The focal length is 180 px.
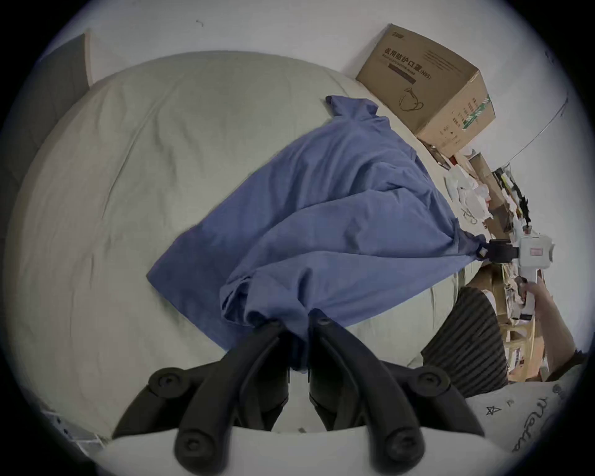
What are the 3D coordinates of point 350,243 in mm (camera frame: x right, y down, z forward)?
(63, 6, 203)

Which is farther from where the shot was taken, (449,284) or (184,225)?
(449,284)

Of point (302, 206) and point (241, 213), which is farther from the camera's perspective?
point (302, 206)

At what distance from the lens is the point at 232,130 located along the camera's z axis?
0.219 metres

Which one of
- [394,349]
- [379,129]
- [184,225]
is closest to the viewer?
[184,225]

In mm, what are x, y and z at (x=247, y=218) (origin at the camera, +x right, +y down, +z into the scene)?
(-52, -21, 175)

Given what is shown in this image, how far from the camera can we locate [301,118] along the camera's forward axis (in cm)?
28.7

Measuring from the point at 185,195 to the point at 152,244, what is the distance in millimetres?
63

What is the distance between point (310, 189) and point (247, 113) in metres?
0.187

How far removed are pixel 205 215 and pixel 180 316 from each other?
99mm

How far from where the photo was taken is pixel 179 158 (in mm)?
174

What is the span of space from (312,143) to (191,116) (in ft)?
0.678

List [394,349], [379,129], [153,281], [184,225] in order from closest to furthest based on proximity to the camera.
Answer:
[153,281] < [184,225] < [394,349] < [379,129]

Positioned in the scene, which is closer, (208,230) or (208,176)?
(208,230)

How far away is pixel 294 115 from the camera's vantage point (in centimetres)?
28.6

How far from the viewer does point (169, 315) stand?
0.117 metres

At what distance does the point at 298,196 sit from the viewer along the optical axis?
0.203 m

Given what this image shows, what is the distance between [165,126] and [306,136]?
231 mm

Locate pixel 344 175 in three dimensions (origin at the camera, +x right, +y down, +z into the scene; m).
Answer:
(0.069, -0.094, 0.244)

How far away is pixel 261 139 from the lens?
22.7 cm

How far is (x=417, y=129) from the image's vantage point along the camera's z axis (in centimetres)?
57.2

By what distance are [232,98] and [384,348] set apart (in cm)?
48.1

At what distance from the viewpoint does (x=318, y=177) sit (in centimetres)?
22.7
